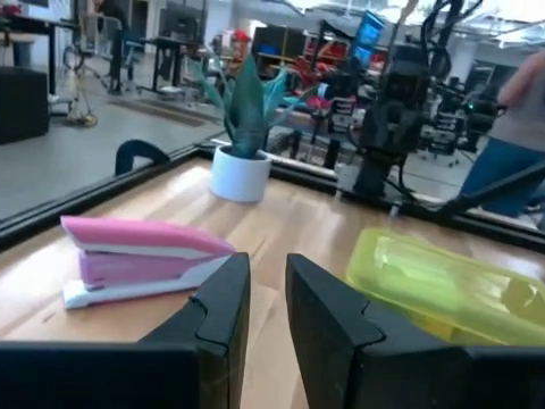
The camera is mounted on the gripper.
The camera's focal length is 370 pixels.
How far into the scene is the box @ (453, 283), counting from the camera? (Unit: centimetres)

That's 40.7cm.

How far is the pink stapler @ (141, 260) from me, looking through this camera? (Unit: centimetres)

The depth is 32.3cm.

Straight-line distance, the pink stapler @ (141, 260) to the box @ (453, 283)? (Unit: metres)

Approximately 0.323m.

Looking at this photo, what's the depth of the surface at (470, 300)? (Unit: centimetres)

Its depth is about 37.4cm.

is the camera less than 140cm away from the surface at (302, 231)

yes

